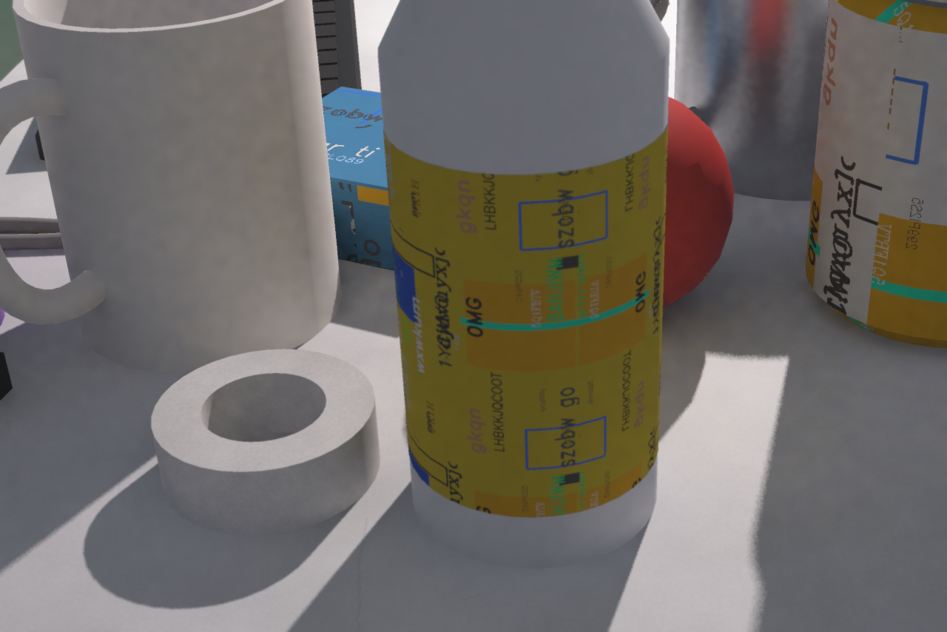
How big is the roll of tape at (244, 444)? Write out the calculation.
True size ~ 5.5 cm
Edges: (157, 458), (377, 425)
Apparent size = sqrt((377 - 157)**2 + (458 - 425)**2) = 222 px
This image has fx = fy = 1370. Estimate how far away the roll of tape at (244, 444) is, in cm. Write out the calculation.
Depth = focal length * true size / apparent size = 1370 * 5.5 / 222 = 33.9 cm
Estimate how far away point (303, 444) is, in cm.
33.4
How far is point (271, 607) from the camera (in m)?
0.31
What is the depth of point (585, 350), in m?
0.29
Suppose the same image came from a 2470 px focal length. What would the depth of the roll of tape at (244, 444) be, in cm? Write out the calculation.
Depth = focal length * true size / apparent size = 2470 * 5.5 / 222 = 61.2 cm
